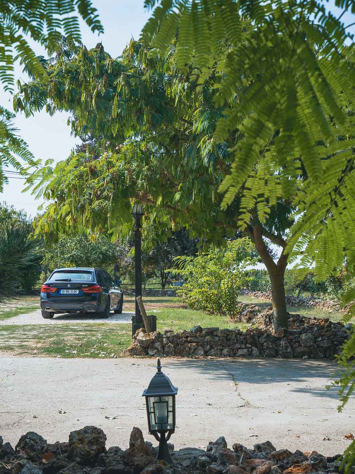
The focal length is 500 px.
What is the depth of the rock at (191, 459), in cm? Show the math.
Edge pixels: (172, 460), (210, 460)
Actual span ≈ 34.5 cm
Apparent span = 210 - 172 = 38 px
Distance = focal length · actual span / apparent span = 500 · 34.5 / 38 = 453.9 cm
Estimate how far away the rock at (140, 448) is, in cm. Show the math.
Edge pixels: (136, 427), (136, 473)
Actual span ≈ 39.0 cm
Apparent span = 473 - 427 = 46 px
Distance = focal length · actual span / apparent span = 500 · 39.0 / 46 = 423.9 cm
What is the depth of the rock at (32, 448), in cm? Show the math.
Edge pixels: (19, 438), (43, 453)
Actual span ≈ 23.6 cm
Apparent span = √((43 - 19)² + (453 - 438)²) = 28 px
Distance = focal length · actual span / apparent span = 500 · 23.6 / 28 = 421.4 cm
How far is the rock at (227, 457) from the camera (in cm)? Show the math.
Edge pixels: (217, 458), (238, 458)
Actual span ≈ 17.5 cm
Apparent span = 238 - 217 = 21 px
Distance = focal length · actual span / apparent span = 500 · 17.5 / 21 = 416.7 cm
